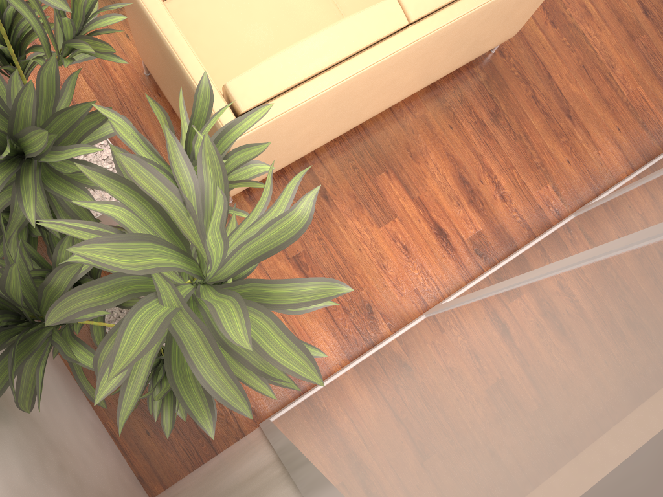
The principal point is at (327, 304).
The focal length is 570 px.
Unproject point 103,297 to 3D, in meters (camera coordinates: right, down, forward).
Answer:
(-0.47, -0.01, 1.19)

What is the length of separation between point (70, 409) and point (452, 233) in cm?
205

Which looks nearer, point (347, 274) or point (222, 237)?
point (222, 237)

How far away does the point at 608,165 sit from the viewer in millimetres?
3300

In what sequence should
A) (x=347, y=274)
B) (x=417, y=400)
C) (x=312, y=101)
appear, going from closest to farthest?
(x=417, y=400)
(x=312, y=101)
(x=347, y=274)

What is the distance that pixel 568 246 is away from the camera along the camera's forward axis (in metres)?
2.06

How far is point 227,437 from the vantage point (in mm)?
2754

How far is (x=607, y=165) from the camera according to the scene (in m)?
3.30

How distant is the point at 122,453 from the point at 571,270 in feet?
6.94

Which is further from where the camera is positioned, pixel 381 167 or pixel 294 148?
pixel 381 167

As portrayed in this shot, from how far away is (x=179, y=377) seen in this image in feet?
3.53

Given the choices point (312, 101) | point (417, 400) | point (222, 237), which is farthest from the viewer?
point (312, 101)

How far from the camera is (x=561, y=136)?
327 cm

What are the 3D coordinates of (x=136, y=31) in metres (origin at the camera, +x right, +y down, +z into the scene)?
(-0.82, -1.17, 2.45)

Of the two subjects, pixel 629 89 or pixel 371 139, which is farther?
pixel 629 89

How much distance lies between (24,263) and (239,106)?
3.17 feet

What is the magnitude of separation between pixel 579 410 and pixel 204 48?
2431 millimetres

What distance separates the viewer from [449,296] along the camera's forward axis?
2995mm

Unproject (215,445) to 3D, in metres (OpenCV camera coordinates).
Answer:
(-0.54, 0.68, 2.74)

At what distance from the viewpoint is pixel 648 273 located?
1061 millimetres

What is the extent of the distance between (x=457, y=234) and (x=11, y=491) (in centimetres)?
238

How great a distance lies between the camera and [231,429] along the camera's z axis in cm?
276

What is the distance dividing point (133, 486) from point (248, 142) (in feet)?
5.12
